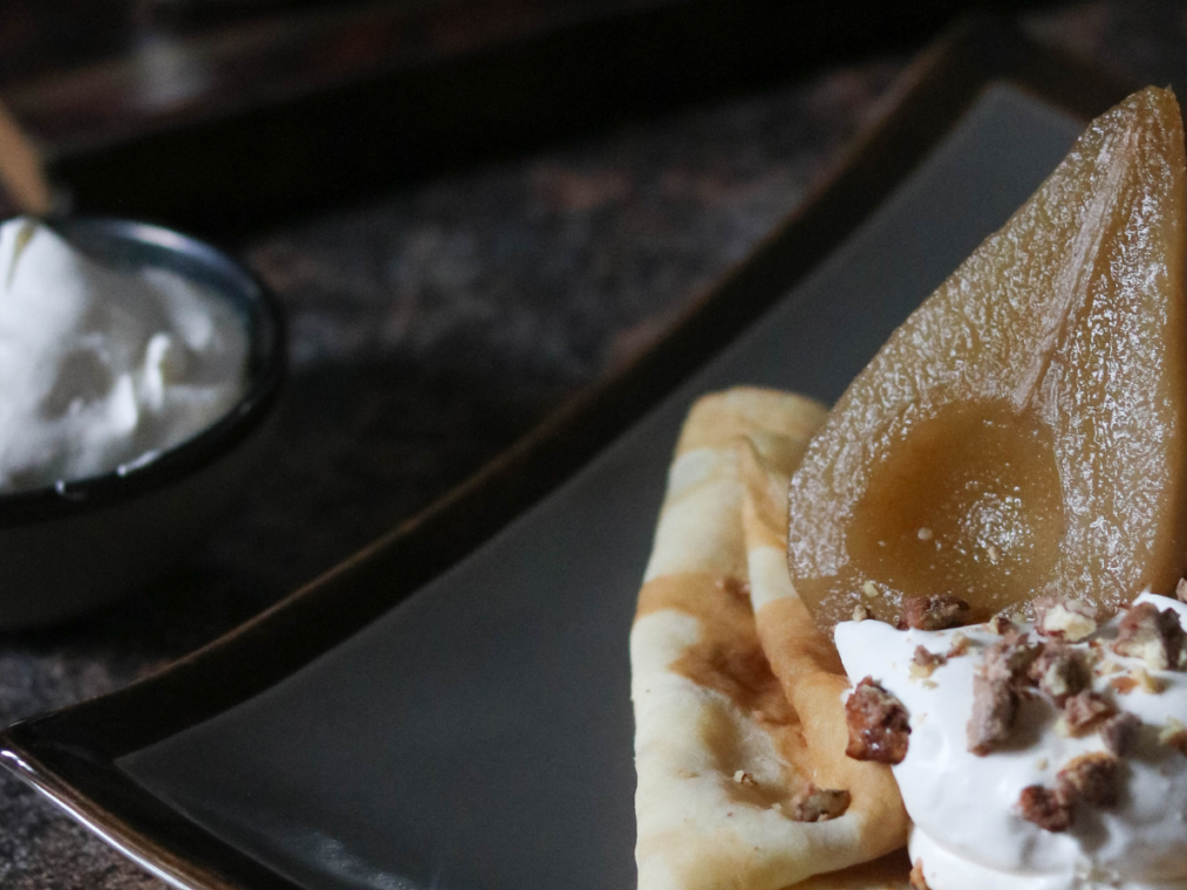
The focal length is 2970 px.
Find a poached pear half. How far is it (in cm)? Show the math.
Pixel: (1024, 404)
Opposite edges: (830, 627), (1180, 114)
Span in pixels = √((1180 - 830)² + (627 - 114)²) = 621 px
True span ≈ 8.3 cm
Depth = focal length × true span / span in pixels = 2970 × 8.3 / 621 = 39.7 cm
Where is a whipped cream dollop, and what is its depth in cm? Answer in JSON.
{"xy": [1098, 758], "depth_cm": 36.3}
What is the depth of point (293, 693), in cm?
40.6
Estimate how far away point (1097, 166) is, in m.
0.394
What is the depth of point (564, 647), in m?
0.418
